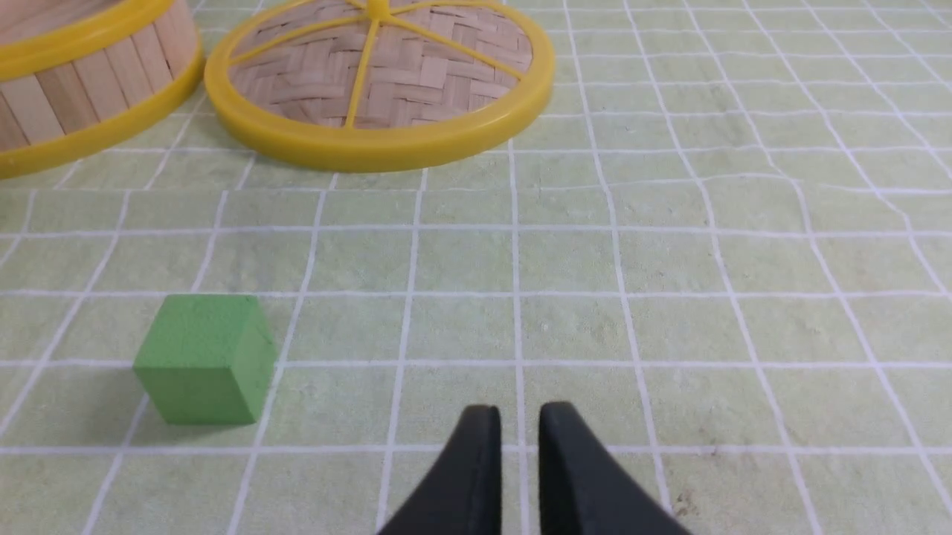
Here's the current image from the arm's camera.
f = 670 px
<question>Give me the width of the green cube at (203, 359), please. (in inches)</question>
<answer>Somewhere near 2.0 in.</answer>
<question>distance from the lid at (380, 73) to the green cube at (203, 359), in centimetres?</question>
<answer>Looks like 21.7 cm.</answer>
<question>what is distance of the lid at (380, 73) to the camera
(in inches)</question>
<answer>Around 15.2 in.</answer>
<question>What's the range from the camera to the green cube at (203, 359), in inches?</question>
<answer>9.0 in.</answer>
